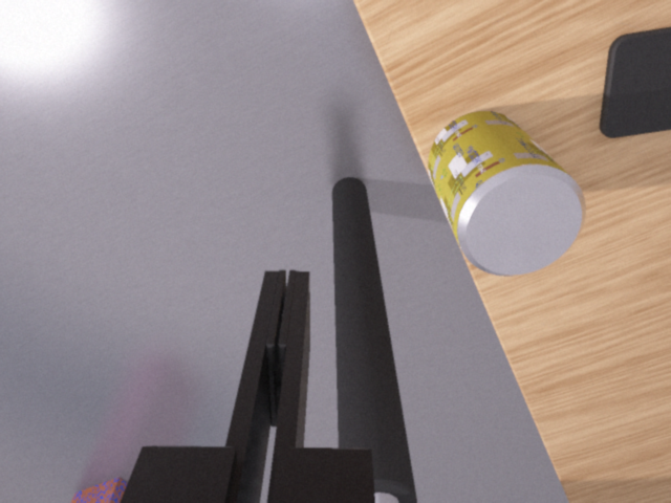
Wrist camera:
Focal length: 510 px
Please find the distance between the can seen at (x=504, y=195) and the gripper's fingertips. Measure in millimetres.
The gap is 196 millimetres.
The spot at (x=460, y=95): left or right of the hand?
Confirmed: right.
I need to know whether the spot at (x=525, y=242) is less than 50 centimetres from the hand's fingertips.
Yes.
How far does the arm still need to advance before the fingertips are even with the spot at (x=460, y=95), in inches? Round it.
11 inches forward.
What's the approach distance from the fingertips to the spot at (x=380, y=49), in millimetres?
Roughly 267 millimetres.
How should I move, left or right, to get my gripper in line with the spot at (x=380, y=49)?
Right, as far as I can tell.
